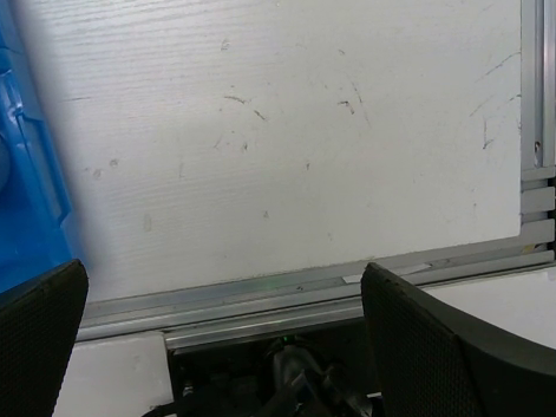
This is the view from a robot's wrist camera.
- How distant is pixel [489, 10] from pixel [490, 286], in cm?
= 22.4
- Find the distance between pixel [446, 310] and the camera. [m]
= 0.106
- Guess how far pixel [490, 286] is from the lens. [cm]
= 40.8
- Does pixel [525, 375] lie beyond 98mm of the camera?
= no
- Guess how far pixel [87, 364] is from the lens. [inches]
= 14.0
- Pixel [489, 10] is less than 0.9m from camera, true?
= yes
